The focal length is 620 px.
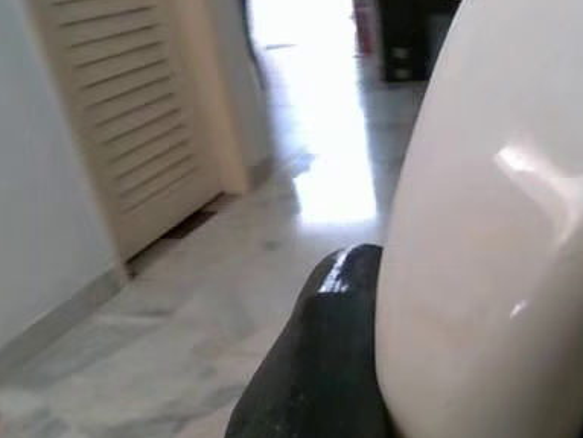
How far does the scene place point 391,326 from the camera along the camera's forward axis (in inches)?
2.27

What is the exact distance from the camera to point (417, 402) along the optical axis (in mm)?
56

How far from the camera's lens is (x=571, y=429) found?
55 mm

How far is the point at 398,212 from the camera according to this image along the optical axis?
0.192 ft

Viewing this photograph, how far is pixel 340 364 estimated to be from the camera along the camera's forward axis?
60mm

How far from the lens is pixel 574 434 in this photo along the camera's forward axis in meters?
0.055

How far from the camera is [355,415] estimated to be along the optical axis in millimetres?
56

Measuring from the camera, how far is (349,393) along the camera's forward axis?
0.058 m

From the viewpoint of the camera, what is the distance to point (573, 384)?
0.169ft
